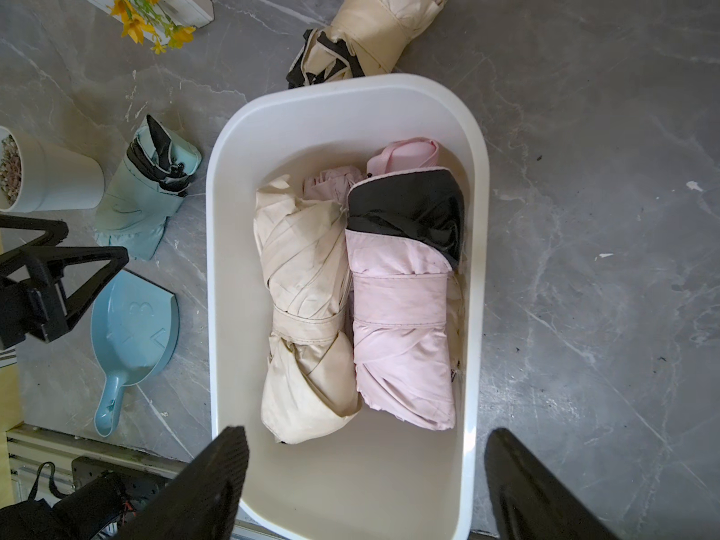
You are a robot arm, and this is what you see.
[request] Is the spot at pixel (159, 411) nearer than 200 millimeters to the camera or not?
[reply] no
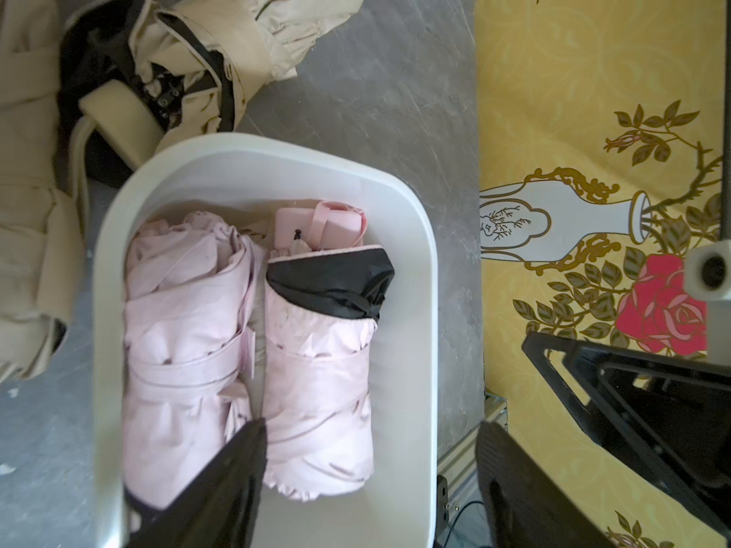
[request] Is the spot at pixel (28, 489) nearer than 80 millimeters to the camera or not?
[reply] no
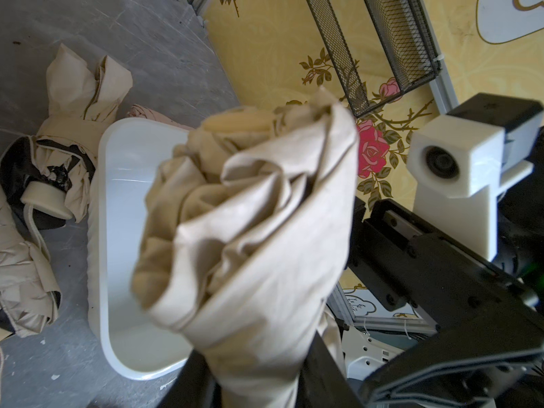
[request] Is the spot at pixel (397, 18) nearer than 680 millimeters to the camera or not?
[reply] yes
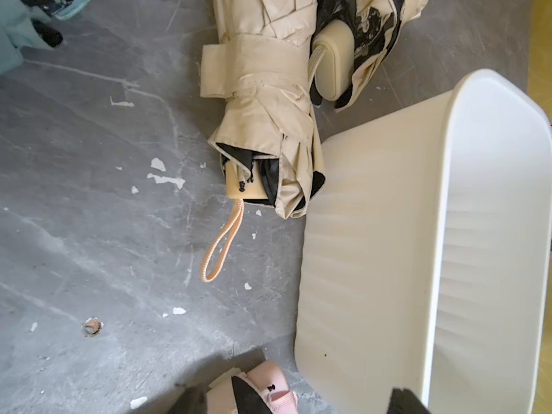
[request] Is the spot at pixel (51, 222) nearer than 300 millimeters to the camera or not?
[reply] yes
